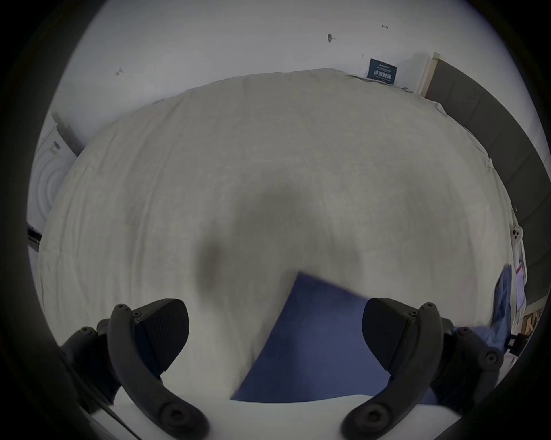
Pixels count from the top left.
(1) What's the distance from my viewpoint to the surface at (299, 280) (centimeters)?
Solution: 13.8
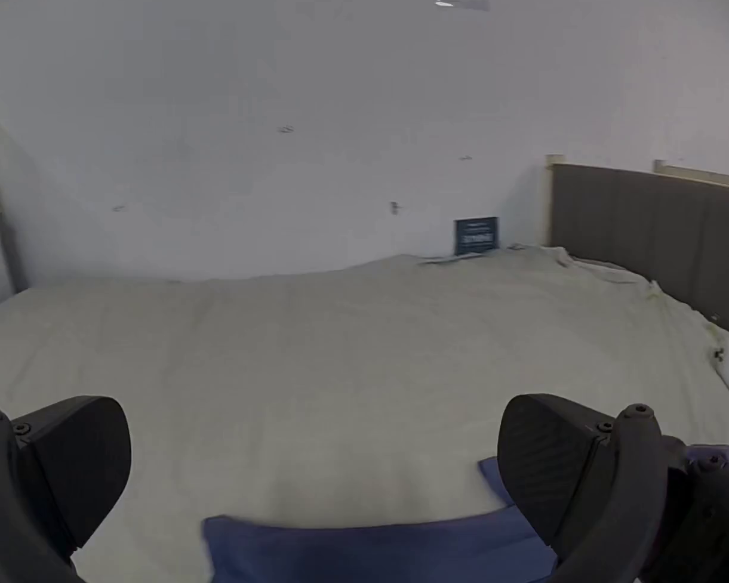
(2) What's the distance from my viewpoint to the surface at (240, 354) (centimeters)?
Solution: 61.9
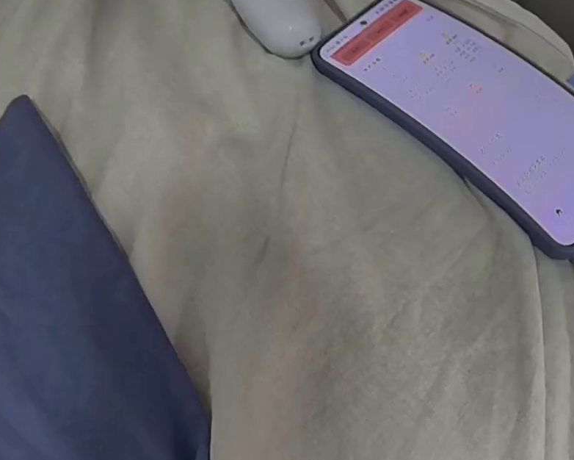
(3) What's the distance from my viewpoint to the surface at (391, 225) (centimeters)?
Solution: 16.0
